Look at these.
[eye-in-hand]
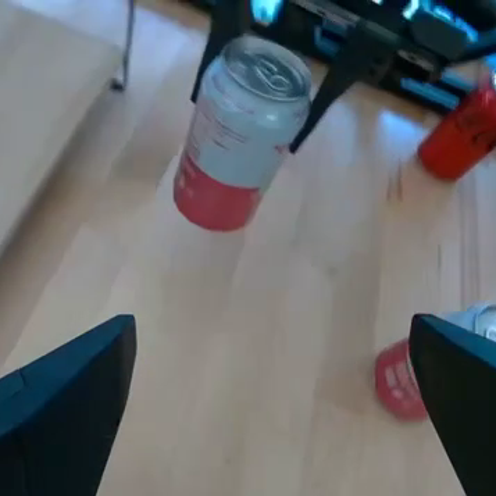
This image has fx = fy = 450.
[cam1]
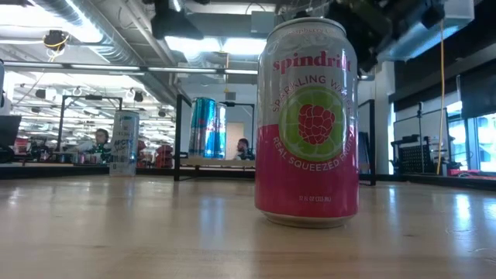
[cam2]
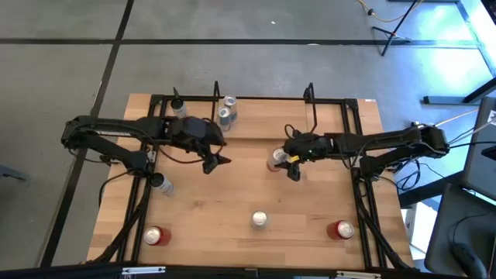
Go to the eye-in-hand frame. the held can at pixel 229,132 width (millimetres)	64
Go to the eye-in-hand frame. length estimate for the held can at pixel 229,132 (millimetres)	135
